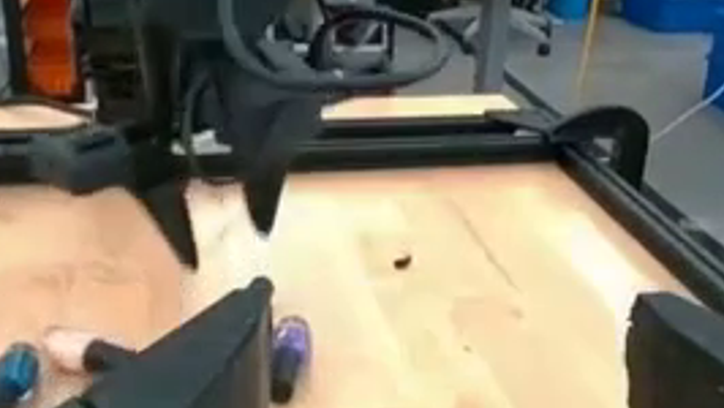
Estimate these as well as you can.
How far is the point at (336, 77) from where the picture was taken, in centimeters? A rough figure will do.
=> 43
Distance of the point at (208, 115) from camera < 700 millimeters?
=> yep
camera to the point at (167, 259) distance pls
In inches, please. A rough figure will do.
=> 23
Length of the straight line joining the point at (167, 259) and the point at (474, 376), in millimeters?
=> 220
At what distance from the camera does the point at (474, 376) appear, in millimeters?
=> 486
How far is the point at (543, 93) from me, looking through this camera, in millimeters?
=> 3380
